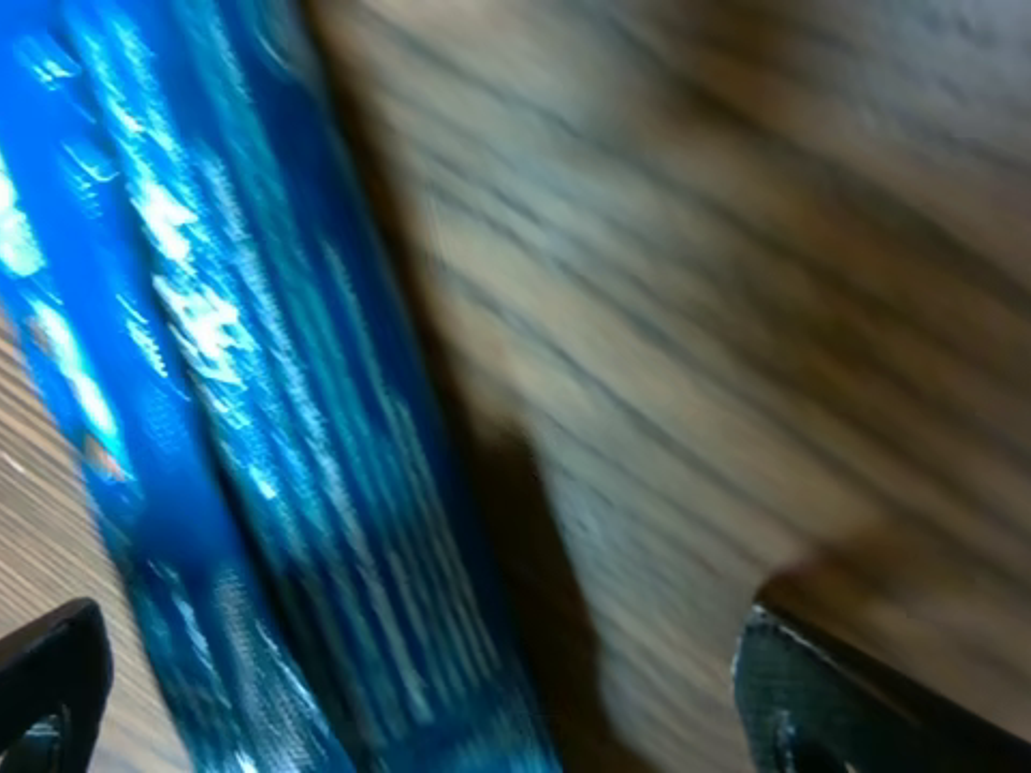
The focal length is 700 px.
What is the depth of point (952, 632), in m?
0.087
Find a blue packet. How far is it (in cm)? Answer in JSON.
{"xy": [269, 269], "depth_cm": 8.3}
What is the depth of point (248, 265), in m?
0.082
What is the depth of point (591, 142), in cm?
8.2
